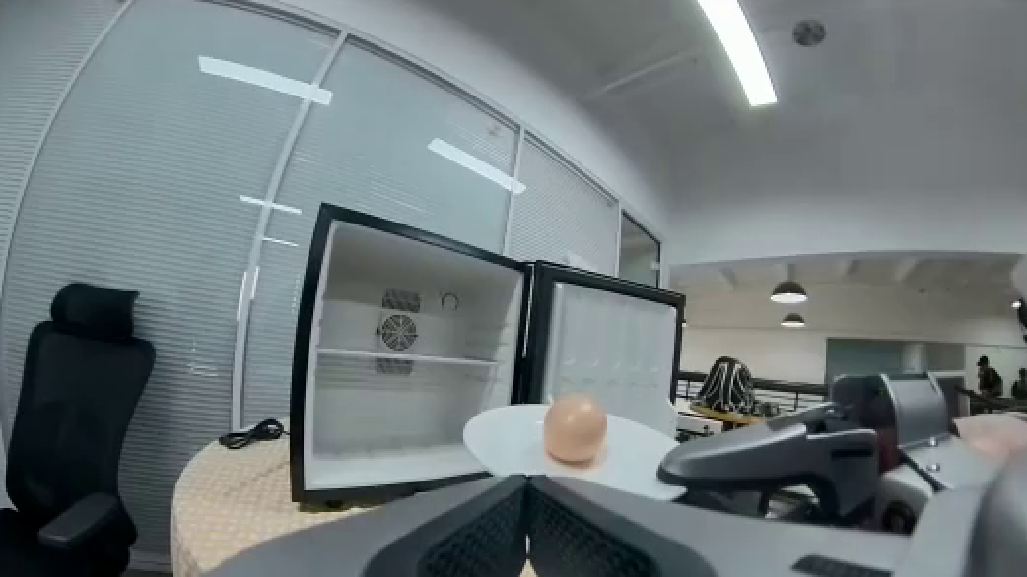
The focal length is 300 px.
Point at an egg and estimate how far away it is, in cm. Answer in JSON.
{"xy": [576, 424], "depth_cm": 17.0}
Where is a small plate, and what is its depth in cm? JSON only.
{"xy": [627, 473], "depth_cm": 15.4}
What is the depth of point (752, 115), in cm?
232.5
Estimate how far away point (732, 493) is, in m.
0.12
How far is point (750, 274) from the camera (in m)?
3.10
